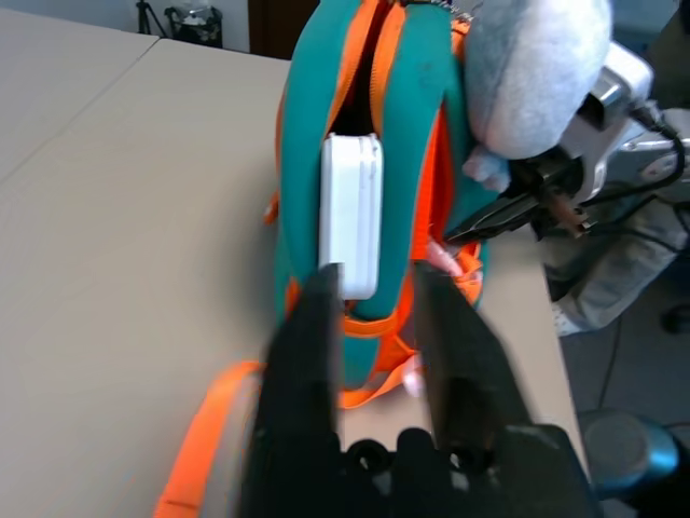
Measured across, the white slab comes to 1.2 in.
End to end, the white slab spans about 3.4 in.
